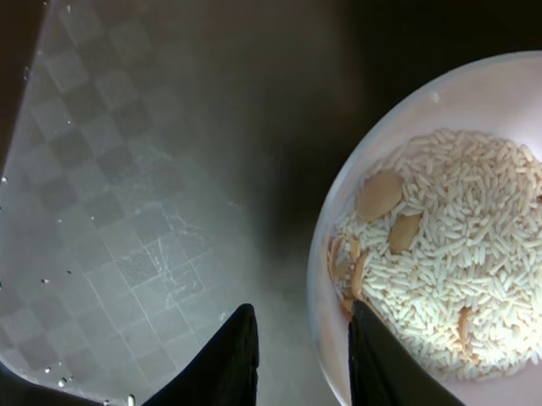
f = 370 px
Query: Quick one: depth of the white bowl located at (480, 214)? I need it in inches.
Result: 4.8 in
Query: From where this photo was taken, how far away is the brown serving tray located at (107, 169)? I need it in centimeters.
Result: 13.7 cm
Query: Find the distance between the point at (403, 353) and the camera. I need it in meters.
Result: 0.069 m
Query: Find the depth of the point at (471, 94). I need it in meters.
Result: 0.101 m
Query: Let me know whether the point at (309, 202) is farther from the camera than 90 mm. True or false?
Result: true
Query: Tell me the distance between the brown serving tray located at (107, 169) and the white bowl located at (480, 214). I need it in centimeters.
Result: 13.3 cm
